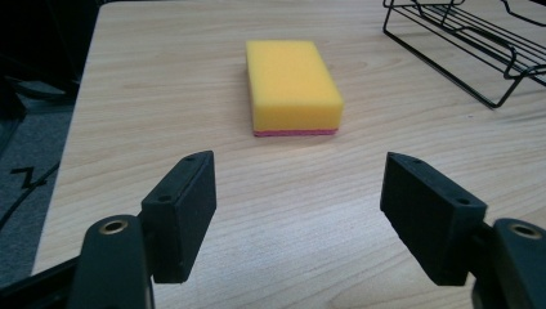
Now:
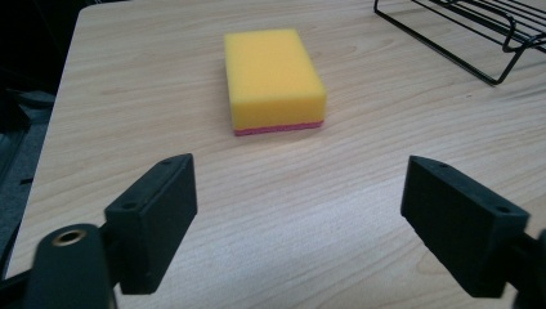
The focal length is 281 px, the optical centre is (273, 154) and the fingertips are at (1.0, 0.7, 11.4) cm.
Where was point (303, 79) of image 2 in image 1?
[322, 88]
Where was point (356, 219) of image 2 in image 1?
[368, 220]
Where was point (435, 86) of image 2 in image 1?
[440, 105]
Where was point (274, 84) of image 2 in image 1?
[295, 90]
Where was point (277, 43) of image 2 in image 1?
[297, 53]
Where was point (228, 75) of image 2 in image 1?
[251, 79]
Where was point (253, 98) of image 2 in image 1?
[275, 102]
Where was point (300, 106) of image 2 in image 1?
[319, 113]
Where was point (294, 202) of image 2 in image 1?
[310, 201]
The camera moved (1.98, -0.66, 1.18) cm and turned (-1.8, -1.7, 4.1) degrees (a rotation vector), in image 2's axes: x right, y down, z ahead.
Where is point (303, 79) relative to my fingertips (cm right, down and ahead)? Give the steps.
Match in image 1: (322, 88)
Lens distortion: small
Corrected for the turn = (322, 88) rotated by (1.8, 1.7, -4.1) degrees = (326, 75)
Disparity in x = 326 - 303 = 23 px
Pixels from centre = 326 - 273 = 53 px
Depth = (focal length × move right - pixels from centre × move ahead) / disparity = (281 × 1.98 - 53 × 1.18) / 23 = (556.38 - 62.54) / 23 = 493.84 / 23 = 21.5 cm
Right of the camera = (x - centre x) × depth / focal length = (303 - 273) × 21.5 / 281 = 2.3 cm
Down from the camera = (y - centre y) × depth / focal length = (79 - 154) × 21.5 / 281 = -5.7 cm
From the fingertips = (right, down, depth) - fingertips = (2.3, -5.7, 21.5) - (1.0, 0.7, 11.4) = (1.3, -6.4, 10.1) cm
Would the fingertips close on that exact spot? no
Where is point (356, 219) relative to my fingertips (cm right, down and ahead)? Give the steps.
Match in image 1: (368, 220)
Lens distortion: small
Corrected for the turn = (368, 220) rotated by (1.8, 1.7, -4.1) degrees = (381, 204)
Disparity in x = 381 - 356 = 25 px
Pixels from centre = 381 - 273 = 108 px
Depth = (focal length × move right - pixels from centre × move ahead) / disparity = (281 × 1.98 - 108 × 1.18) / 25 = (556.38 - 127.44) / 25 = 428.94 / 25 = 17.2 cm
Right of the camera = (x - centre x) × depth / focal length = (356 - 273) × 17.2 / 281 = 5.1 cm
Down from the camera = (y - centre y) × depth / focal length = (219 - 154) × 17.2 / 281 = 4.0 cm
From the fingertips = (right, down, depth) - fingertips = (5.1, 4.0, 17.2) - (1.0, 0.7, 11.4) = (4.1, 3.3, 5.8) cm
Would the fingertips close on that exact spot? no
